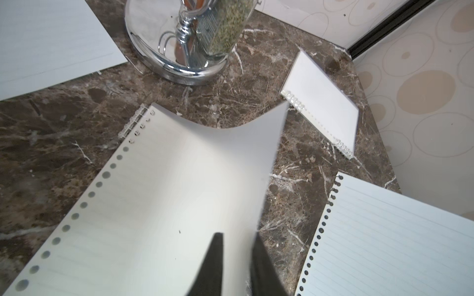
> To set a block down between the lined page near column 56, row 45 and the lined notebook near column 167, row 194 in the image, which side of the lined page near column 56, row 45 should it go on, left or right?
Right.
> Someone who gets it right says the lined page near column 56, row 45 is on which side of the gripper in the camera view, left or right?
Left.
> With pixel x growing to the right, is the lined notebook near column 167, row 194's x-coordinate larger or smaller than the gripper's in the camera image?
Smaller.
